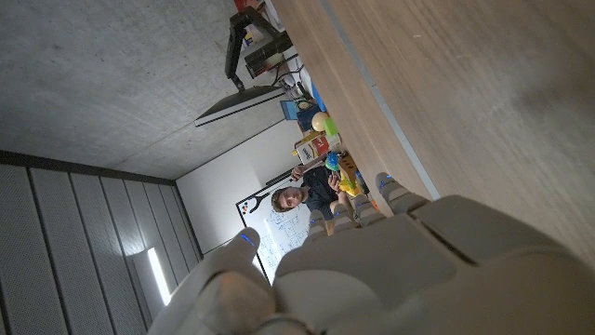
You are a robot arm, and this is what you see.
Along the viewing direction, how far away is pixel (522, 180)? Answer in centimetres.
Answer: 14.2 cm
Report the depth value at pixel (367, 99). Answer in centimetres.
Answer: 30.6 cm
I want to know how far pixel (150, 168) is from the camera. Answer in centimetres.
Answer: 203.3 cm
